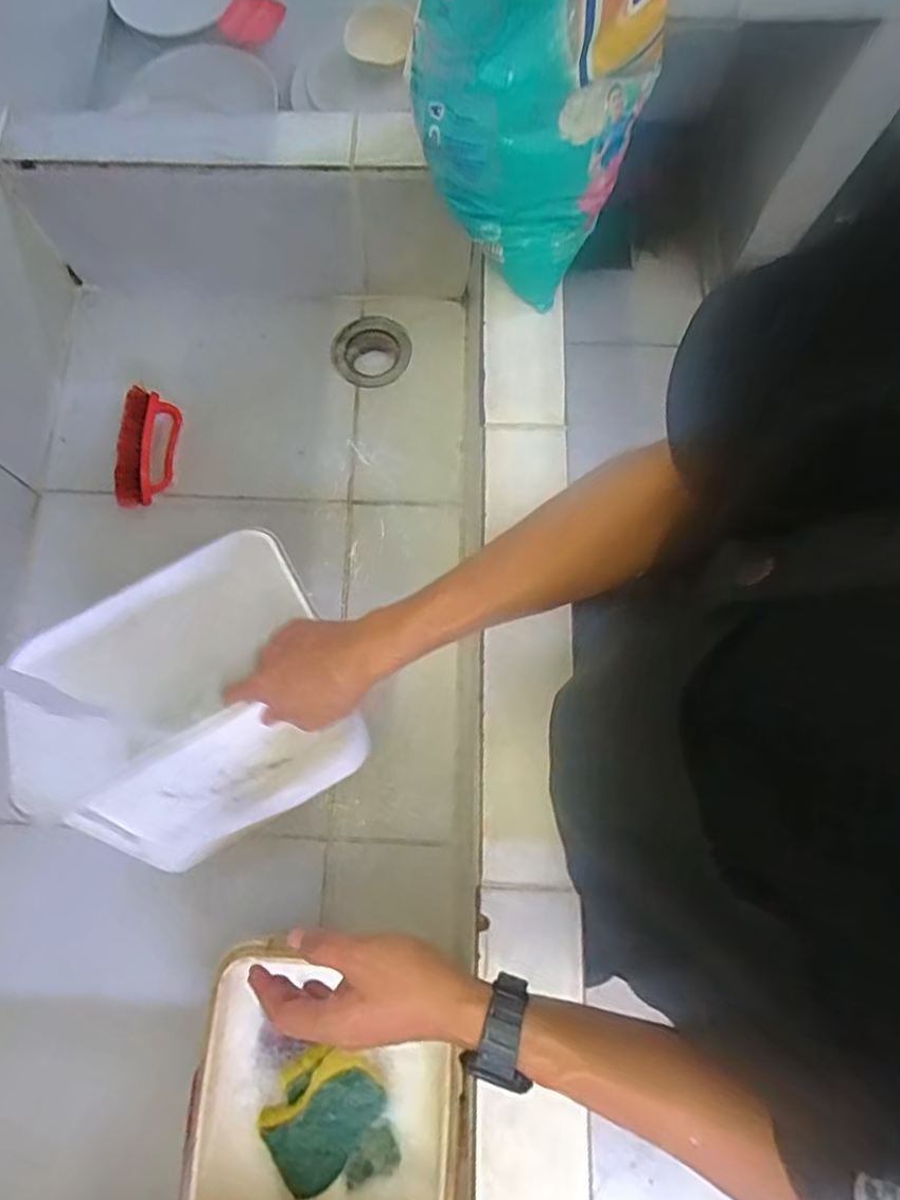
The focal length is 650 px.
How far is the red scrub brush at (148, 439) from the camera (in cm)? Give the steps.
Opposite edges: (153, 390), (133, 507)
True span across the line of sight ~ 14.8 cm
Span in the image = sqrt((153 - 133)**2 + (507 - 390)**2) = 119 px
Distance = focal length * true span / span in the image = 650 * 14.8 / 119 = 80.8 cm
